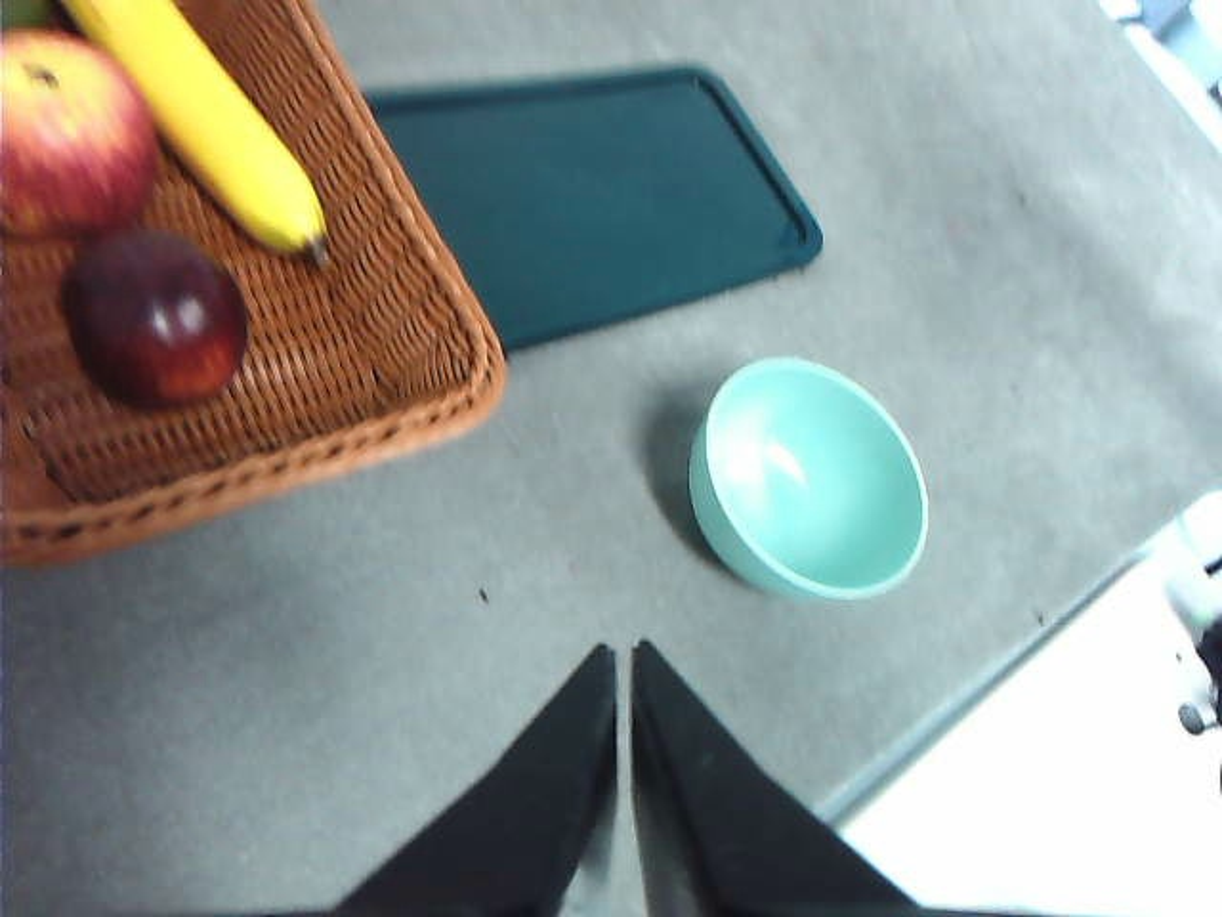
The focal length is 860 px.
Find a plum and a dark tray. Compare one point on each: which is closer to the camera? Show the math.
Plum: pixel (159, 318), depth ≈ 29.9 cm
Dark tray: pixel (594, 191), depth ≈ 50.0 cm
Compare the depths: 29.9 < 50.0
Answer: plum
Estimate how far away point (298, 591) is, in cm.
34.3
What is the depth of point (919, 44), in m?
0.73
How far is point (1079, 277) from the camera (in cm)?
67.1
